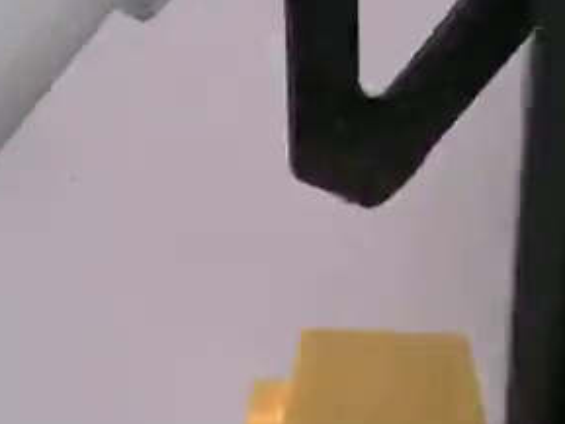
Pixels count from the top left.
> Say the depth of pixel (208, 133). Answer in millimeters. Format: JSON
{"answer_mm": 359}
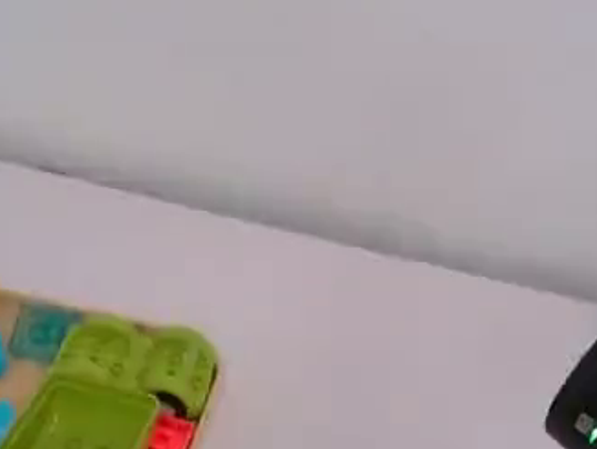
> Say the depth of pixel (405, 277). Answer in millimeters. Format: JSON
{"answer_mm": 597}
